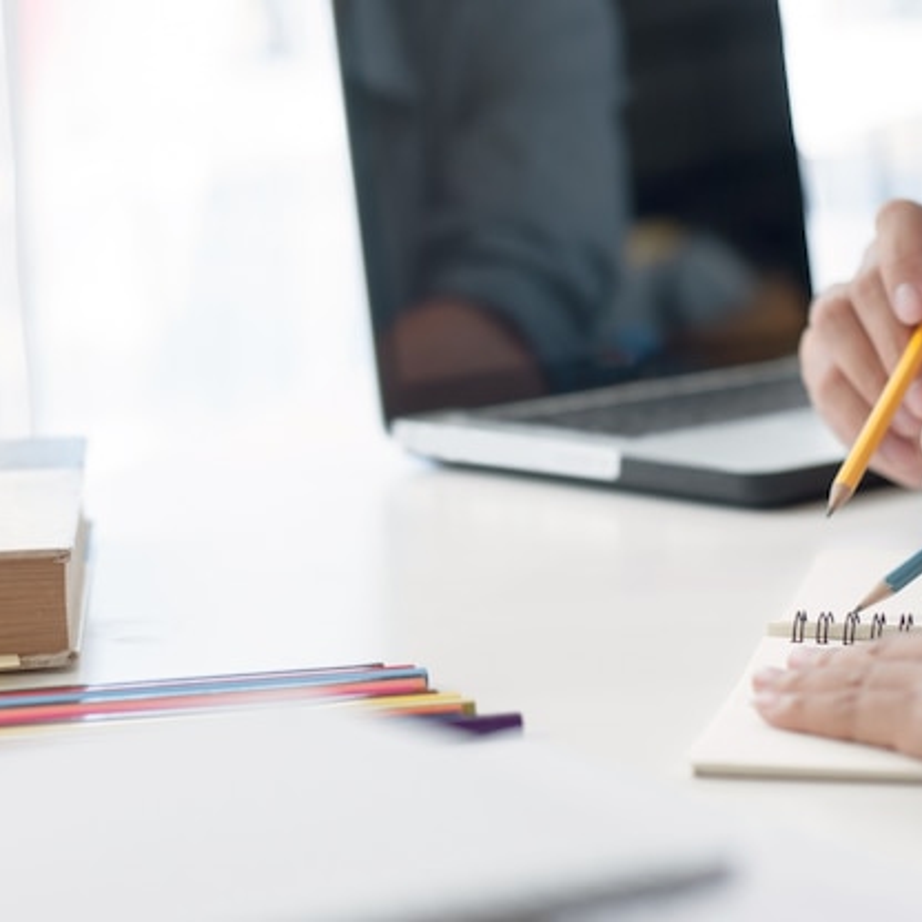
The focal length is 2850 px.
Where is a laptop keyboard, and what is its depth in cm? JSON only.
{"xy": [668, 406], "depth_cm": 139.6}
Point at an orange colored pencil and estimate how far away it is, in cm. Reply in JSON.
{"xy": [118, 710], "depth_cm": 85.8}
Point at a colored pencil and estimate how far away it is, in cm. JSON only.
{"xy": [158, 688], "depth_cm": 88.0}
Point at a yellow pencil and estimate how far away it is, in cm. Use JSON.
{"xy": [894, 393], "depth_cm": 113.0}
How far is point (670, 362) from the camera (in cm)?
146.8
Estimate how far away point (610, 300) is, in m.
1.44
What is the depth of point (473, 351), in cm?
139.0
